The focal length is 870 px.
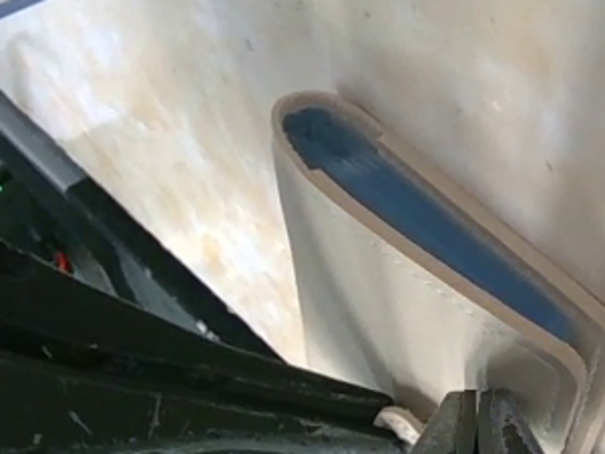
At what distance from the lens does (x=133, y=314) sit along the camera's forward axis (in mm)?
155

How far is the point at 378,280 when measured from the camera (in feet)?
0.497

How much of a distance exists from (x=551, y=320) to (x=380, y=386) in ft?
0.176

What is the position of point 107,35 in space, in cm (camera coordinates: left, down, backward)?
(5.3, -5.4, -26.9)

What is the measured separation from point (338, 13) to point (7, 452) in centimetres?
8.4

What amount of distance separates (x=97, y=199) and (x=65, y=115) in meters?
0.072

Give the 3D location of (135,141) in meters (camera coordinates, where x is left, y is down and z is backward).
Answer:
(0.052, -0.027, -0.306)

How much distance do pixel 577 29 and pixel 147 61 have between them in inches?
6.57

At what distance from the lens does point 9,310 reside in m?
0.140

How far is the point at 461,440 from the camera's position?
11.3 centimetres

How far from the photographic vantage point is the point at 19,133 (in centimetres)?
49.4

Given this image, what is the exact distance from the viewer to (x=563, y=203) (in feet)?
0.405

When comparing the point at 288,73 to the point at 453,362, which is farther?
the point at 288,73

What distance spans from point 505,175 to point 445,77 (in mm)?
18

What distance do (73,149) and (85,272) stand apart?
4.13 inches

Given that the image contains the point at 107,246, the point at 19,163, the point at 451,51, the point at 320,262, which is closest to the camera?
the point at 451,51

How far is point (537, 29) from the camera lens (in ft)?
0.360

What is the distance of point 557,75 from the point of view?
11.1cm

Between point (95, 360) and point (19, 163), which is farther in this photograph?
point (19, 163)

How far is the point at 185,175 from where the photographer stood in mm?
280

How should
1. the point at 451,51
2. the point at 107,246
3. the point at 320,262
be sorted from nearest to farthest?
the point at 451,51 → the point at 320,262 → the point at 107,246

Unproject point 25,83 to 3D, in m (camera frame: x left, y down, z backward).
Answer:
(0.113, -0.060, -0.407)

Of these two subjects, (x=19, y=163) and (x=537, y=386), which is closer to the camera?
(x=537, y=386)
